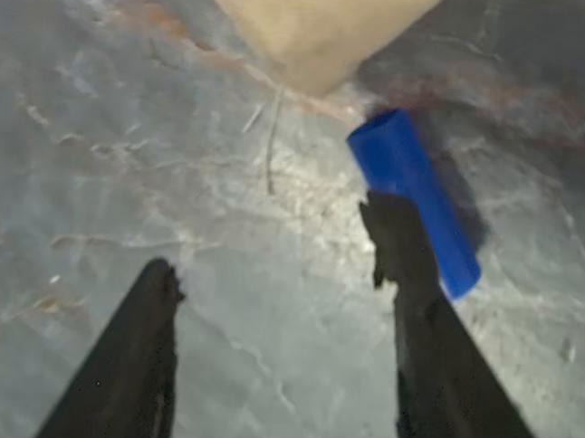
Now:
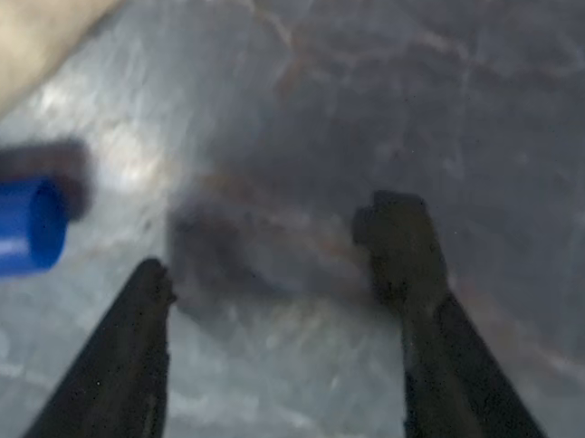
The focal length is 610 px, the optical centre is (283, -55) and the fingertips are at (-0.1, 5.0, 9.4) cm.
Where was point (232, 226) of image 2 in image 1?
[570, 144]
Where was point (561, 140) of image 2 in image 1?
out of view
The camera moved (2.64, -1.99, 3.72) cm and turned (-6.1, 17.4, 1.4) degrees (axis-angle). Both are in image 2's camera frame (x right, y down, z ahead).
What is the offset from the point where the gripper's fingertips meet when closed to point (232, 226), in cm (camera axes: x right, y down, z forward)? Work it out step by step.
In image 1: (570, 144)
Lens distortion: small
Corrected for the turn = (570, 144) rotated by (6.1, -17.4, -1.4) degrees = (365, 56)
Disparity in y = 56 − 226 = -170 px
Pixels from centre = 56 − (-55) = 111 px
Depth = (focal length × move down − pixels from centre × move ahead) ÷ disparity = (610 × (-1.99) − 111 × 3.72) ÷ (-170) = (-1213.9 − 412.92) ÷ (-170) = -1626.82 ÷ (-170) = 9.6 cm
Right of the camera ≈ -0.8 cm
Down from the camera ≈ 4.1 cm
From the fingertips = (right, down, depth) − fingertips = (-0.8, 4.1, 9.6) − (-0.1, 5.0, 9.4) = (-0.7, -0.9, 0.2) cm
Between the fingers? maybe
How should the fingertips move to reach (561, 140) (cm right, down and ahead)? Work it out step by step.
In image 1: out of view, so can't triangulate
Depth ≈ 9.1 cm
Right of the camera ≈ 4.1 cm
Down from the camera ≈ 2.7 cm
From the fingertips = (right, down, depth) − fingertips = (4.1, 2.7, 9.1) − (-0.1, 5.0, 9.4) = (4.2, -2.3, -0.3) cm
Between the fingers? no
